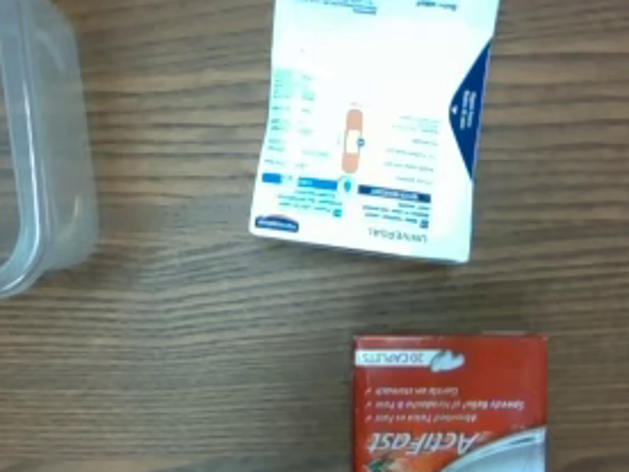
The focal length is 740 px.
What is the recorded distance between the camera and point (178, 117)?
312 millimetres

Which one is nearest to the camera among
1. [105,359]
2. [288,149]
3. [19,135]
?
[19,135]

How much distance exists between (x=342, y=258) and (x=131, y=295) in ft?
0.298

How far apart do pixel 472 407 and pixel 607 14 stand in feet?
0.540

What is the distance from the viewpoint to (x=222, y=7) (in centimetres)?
31.3

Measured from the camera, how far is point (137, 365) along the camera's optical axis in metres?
0.308

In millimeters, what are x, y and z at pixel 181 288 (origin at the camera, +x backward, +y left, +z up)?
(-309, 57, -22)

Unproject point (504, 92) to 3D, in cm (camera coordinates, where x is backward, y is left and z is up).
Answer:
(-31.2, -7.5, 5.7)

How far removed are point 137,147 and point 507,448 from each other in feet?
0.618

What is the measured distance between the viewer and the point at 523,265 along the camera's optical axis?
30.9 centimetres

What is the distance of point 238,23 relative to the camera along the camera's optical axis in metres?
0.313

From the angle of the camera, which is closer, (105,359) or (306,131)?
(306,131)

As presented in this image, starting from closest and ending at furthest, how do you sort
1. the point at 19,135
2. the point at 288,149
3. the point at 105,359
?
the point at 19,135 → the point at 288,149 → the point at 105,359

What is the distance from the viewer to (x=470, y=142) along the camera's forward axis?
0.905 feet

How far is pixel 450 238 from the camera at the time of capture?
0.901 feet

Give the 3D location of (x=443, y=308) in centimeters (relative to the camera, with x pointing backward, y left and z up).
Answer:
(-30.9, -5.1, -3.0)

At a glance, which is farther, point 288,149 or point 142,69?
point 142,69

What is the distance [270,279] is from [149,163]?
0.071 m

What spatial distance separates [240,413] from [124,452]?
53 millimetres

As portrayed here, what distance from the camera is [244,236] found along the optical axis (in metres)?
0.310

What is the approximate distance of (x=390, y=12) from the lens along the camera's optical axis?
274 millimetres

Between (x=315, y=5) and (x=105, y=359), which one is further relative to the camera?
(x=105, y=359)
